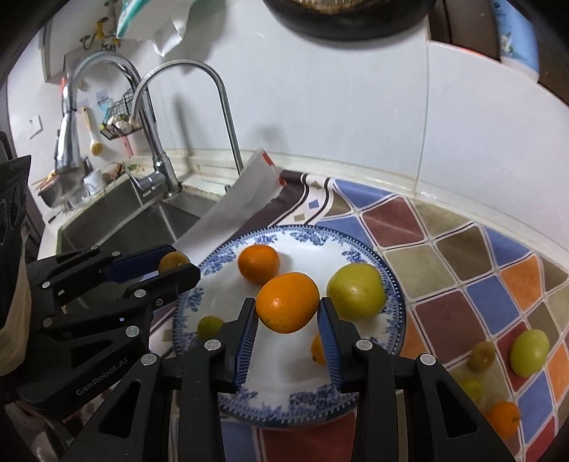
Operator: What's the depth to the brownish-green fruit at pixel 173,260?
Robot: Approximately 0.14 m.
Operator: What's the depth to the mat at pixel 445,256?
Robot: Approximately 0.22 m.
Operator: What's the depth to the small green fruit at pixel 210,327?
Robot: Approximately 0.17 m.
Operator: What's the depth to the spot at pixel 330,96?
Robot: Approximately 0.24 m.
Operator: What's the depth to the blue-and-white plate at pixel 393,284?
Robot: Approximately 0.19 m.
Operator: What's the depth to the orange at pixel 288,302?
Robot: Approximately 0.11 m.
